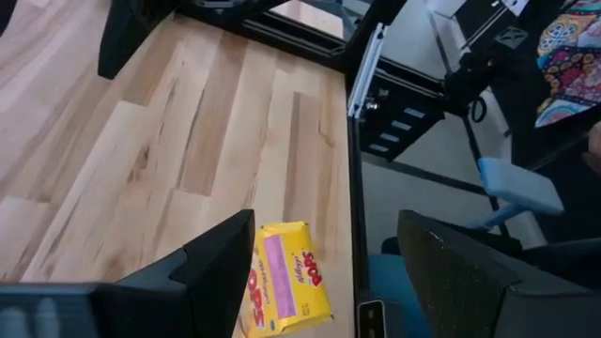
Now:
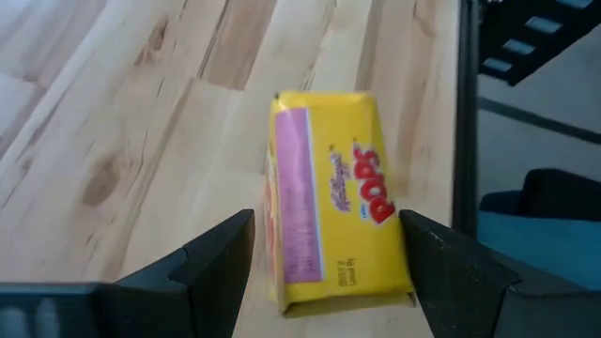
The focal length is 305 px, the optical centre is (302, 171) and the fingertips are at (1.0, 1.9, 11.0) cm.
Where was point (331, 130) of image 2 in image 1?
[292, 245]
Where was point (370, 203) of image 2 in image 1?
[311, 277]
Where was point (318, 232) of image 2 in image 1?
[292, 293]
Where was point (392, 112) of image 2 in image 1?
[311, 204]
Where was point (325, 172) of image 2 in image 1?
[291, 265]
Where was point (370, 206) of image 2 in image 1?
[312, 278]
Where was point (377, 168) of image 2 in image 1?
[313, 260]
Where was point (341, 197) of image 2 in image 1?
[300, 276]
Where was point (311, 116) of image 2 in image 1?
[282, 239]
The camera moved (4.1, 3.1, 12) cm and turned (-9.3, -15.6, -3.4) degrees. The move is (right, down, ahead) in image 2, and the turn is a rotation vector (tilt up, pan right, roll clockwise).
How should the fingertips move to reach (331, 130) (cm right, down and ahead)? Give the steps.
Match in image 1: (292, 245)
Lens distortion: small
With the camera's turn undone = (292, 245) rotated by (9.3, 15.6, 3.4) degrees = (373, 197)
Shift in y = 197 - 130 = 67 px
Pixels from centre = 197 - 171 = 26 px
Depth = (focal length * move down - pixels from centre * move ahead) / shift = (305 * 3.1 - 26 * 12) / 67 = (945.5 - 312) / 67 = 633.5 / 67 = 9.5 cm
Right of the camera = (x - centre x) * depth / focal length = (331 - 302) * 9.5 / 305 = 0.9 cm
Down from the camera = (y - centre y) * depth / focal length = (130 - 171) * 9.5 / 305 = -1.3 cm
From the fingertips = (right, down, depth) - fingertips = (0.9, -1.3, 9.5) - (1.0, 1.9, 11.0) = (-0.1, -3.2, -1.5) cm
Would the fingertips close on that exact spot? no
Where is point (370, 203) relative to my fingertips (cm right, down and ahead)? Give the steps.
Match in image 1: (311, 277)
Lens distortion: small
With the camera's turn undone = (311, 277) rotated by (9.3, 15.6, 3.4) degrees = (390, 230)
Shift in y = 230 - 203 = 27 px
Pixels from centre = 230 - 171 = 59 px
Depth = (focal length * move down - pixels from centre * move ahead) / shift = (305 * 3.1 - 59 * 12) / 27 = (945.5 - 708) / 27 = 237.5 / 27 = 8.8 cm
Right of the camera = (x - centre x) * depth / focal length = (370 - 302) * 8.8 / 305 = 2.0 cm
Down from the camera = (y - centre y) * depth / focal length = (203 - 171) * 8.8 / 305 = 0.9 cm
From the fingertips = (right, down, depth) - fingertips = (2.0, 0.9, 8.8) - (1.0, 1.9, 11.0) = (1.0, -1.0, -2.2) cm
Would the fingertips close on that exact spot? maybe
